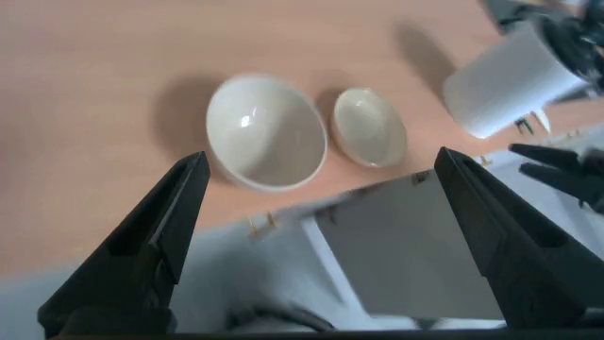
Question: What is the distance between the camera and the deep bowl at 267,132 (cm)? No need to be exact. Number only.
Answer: 40

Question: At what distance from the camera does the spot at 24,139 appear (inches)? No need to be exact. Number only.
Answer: 12

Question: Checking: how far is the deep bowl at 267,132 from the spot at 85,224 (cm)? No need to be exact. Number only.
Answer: 22

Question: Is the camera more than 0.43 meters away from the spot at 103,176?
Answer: No.

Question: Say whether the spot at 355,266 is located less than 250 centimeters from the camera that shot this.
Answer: Yes.

